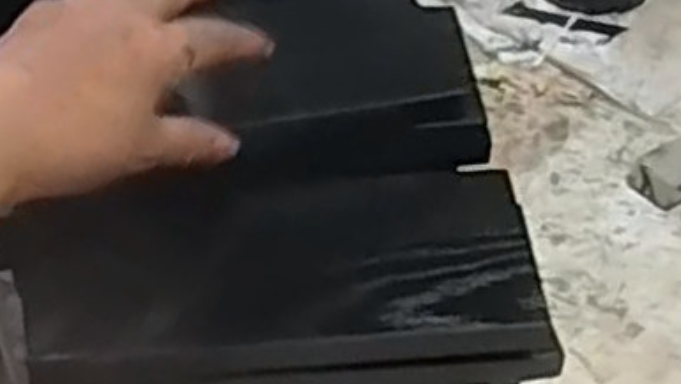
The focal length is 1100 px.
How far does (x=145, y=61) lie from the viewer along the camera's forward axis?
0.424m

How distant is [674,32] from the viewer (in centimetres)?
88.2

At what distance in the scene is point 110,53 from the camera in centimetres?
41.6

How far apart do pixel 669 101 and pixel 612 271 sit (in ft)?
0.624

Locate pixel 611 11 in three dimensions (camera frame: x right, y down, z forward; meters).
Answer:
(0.226, -0.150, 0.914)

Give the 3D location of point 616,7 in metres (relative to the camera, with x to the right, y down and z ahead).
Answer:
(0.230, -0.153, 0.915)

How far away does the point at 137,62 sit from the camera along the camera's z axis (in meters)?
0.421

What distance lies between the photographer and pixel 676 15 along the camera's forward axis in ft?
2.945

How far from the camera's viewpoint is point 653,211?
756 mm

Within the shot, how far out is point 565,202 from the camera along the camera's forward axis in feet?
2.493

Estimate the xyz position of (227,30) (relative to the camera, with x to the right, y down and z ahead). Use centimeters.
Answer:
(-4.7, -6.7, 46.8)

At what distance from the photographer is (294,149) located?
1.706 ft

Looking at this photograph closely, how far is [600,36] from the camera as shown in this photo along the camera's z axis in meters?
0.893
